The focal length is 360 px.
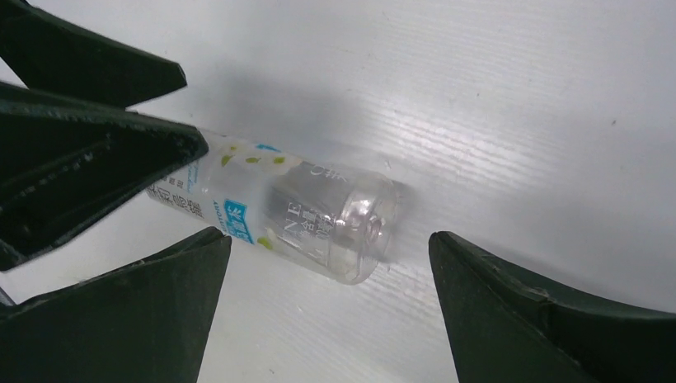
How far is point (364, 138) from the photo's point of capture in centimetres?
23.8

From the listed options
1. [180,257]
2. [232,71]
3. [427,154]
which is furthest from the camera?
[232,71]

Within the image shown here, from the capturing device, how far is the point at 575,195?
18.7cm

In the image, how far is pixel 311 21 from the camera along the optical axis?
0.258 m

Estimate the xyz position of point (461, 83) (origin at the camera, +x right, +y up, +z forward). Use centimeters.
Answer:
(7.3, 6.4, 21.3)

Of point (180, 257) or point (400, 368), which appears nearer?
point (180, 257)

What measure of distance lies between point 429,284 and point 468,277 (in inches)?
4.53

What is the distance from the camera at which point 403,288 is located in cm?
22.5

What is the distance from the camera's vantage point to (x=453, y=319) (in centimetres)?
12.1

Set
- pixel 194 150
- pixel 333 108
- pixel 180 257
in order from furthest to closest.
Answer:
pixel 333 108 → pixel 194 150 → pixel 180 257

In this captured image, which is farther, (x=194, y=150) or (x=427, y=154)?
(x=427, y=154)

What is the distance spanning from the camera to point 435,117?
218 mm

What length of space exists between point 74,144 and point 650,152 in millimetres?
255

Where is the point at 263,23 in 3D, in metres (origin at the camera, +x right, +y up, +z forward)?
(-0.059, 0.131, 0.276)

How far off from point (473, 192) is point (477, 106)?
0.166 ft

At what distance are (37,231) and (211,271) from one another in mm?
71

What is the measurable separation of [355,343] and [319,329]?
0.092 ft

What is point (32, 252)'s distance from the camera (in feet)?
0.430

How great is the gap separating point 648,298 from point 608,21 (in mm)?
140

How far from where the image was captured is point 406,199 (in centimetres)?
22.5

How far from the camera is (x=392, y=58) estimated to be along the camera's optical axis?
9.10 inches

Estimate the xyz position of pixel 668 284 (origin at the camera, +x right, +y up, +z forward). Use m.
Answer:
(0.157, -0.044, 0.170)

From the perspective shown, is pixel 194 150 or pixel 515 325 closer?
pixel 515 325
